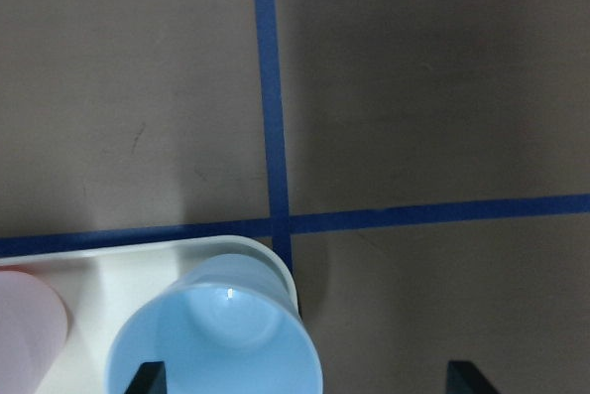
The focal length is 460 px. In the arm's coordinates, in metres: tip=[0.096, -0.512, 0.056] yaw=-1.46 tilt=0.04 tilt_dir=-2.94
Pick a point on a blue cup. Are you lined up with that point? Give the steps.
Blue cup: at (215, 359)
Spot straight below the gripper: (300, 306)
Error right in the picture ~ -0.039 m
Error up in the picture ~ -0.017 m
Picture right, in the arm's axes = (cos(yaw), sin(yaw)) = (cos(-1.46), sin(-1.46)) = (0.111, -0.994)
Picture up, in the arm's axes = (-sin(yaw), cos(yaw)) = (0.994, 0.111)
Move = error right * picture right + error up * picture up = -0.039 * (0.111, -0.994) + (-0.017) * (0.994, 0.111) = (-0.021, 0.037) m
Goal = tip + move = (0.096, -0.512) + (-0.021, 0.037) = (0.075, -0.475) m
Distance to move = sqrt((-0.021)**2 + 0.037**2) = 0.043 m
Lined up (within 0.02 m)? 0.043 >= 0.02, so no
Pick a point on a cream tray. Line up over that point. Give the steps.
Cream tray: at (103, 268)
Spot straight below the gripper: (300, 306)
Error right in the picture ~ -0.093 m
Error up in the picture ~ 0.021 m
Picture right, in the arm's axes = (cos(yaw), sin(yaw)) = (cos(-1.46), sin(-1.46)) = (0.111, -0.994)
Picture up, in the arm's axes = (-sin(yaw), cos(yaw)) = (0.994, 0.111)
Move = error right * picture right + error up * picture up = -0.093 * (0.111, -0.994) + 0.021 * (0.994, 0.111) = (0.011, 0.095) m
Goal = tip + move = (0.096, -0.512) + (0.011, 0.095) = (0.107, -0.417) m
Distance to move = sqrt(0.011**2 + 0.095**2) = 0.096 m
Already lined up (within 0.02 m)? 0.096 >= 0.02, so no
